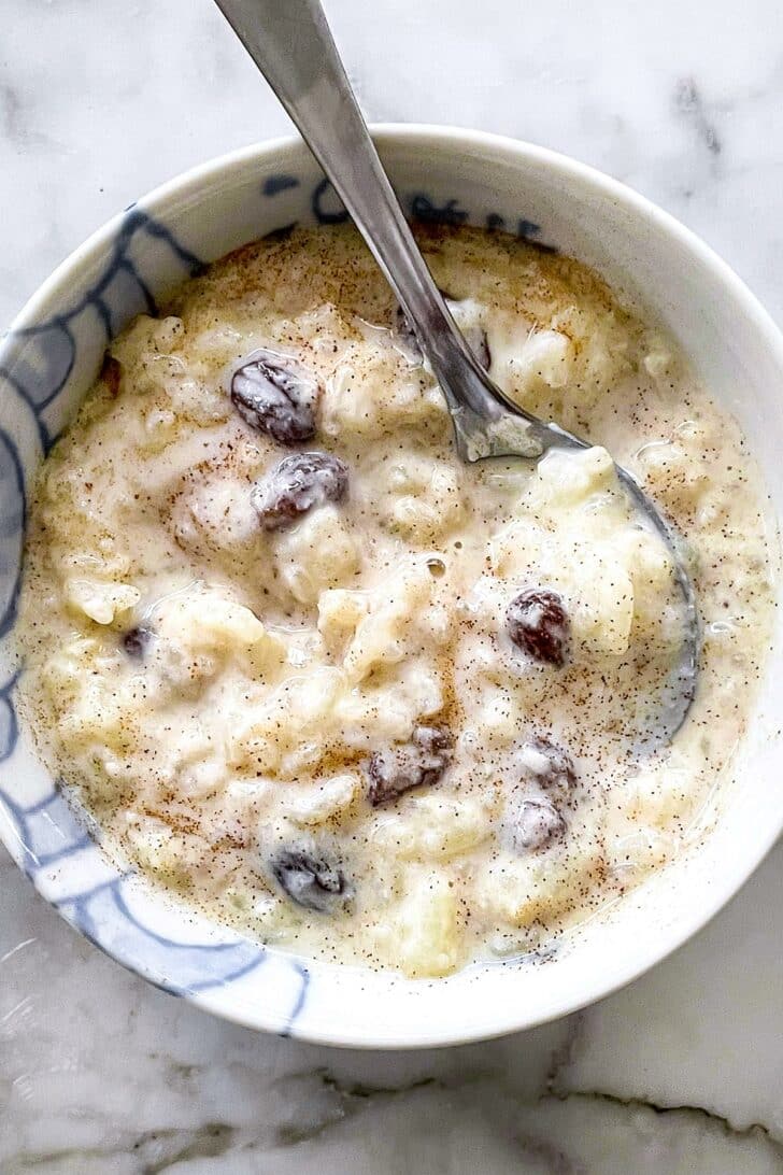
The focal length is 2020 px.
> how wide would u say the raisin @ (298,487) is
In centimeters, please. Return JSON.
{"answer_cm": 0.9}
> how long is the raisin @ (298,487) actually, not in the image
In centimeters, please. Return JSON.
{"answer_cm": 1.5}
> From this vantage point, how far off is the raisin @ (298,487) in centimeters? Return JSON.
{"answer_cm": 31.7}
